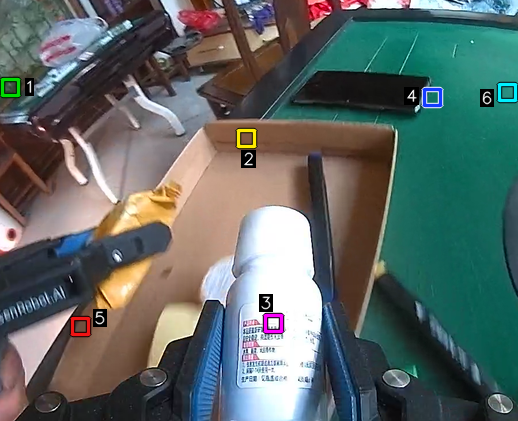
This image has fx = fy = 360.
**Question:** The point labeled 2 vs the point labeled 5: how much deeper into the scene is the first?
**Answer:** The point labeled 2 is farther by 93 mm.

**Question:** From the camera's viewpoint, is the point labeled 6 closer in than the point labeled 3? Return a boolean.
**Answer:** false

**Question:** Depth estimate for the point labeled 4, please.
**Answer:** The depth is 340 mm.

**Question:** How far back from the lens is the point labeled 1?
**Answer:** Approximately 2170 mm.

